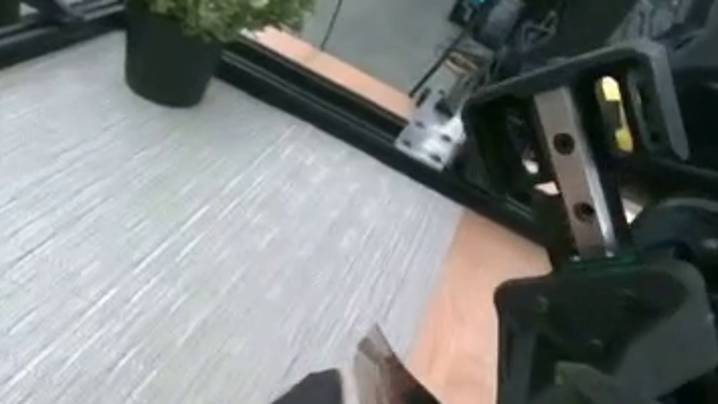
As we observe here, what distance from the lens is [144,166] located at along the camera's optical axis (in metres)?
0.467

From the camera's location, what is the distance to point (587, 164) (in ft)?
0.584

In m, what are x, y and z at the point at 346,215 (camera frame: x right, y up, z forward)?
(-0.009, -0.011, 0.512)

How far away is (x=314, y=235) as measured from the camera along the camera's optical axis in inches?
18.76

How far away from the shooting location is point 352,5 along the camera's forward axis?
11.400ft

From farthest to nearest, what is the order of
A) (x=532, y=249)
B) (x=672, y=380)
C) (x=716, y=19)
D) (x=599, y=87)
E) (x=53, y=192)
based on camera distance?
(x=532, y=249)
(x=53, y=192)
(x=716, y=19)
(x=599, y=87)
(x=672, y=380)

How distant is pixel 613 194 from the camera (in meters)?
0.181

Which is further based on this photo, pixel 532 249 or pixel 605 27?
pixel 532 249

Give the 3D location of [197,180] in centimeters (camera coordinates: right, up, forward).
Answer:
(-11.5, 1.4, 47.7)

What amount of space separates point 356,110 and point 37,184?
308mm

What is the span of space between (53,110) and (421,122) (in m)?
0.325

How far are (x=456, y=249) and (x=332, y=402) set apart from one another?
1.480 ft

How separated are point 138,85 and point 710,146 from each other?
16.96 inches

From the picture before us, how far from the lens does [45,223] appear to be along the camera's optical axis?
0.387 meters

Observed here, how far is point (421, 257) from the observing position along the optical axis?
19.84 inches

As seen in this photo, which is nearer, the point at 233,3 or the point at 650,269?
the point at 650,269

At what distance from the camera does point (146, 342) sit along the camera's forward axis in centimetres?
34.3

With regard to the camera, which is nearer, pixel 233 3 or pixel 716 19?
pixel 716 19

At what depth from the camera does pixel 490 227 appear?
1.910 feet

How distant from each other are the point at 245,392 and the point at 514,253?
0.987 ft

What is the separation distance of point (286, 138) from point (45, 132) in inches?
7.48

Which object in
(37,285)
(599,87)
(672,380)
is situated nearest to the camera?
(672,380)

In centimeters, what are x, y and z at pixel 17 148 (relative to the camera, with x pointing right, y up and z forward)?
(-22.0, 3.4, 43.3)
